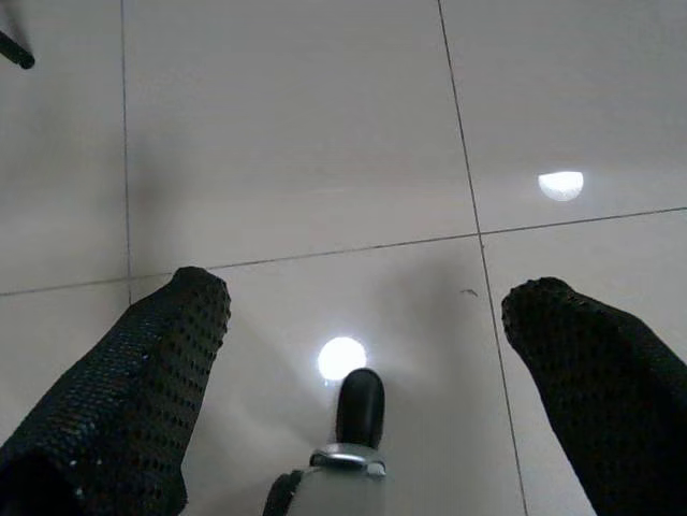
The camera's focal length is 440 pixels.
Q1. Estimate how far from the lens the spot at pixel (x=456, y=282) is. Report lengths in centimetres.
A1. Somewhere near 64.8 centimetres.

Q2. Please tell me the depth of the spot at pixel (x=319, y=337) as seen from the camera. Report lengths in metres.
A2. Roughly 0.652 metres from the viewpoint.

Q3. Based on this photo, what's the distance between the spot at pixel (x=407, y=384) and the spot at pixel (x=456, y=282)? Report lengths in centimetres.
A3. Roughly 16.6 centimetres.

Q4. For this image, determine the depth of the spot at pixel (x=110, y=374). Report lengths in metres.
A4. 0.061 metres, roughly.

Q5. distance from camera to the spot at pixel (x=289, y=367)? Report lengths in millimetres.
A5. Around 647 millimetres.

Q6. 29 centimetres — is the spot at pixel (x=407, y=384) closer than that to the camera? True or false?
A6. False.

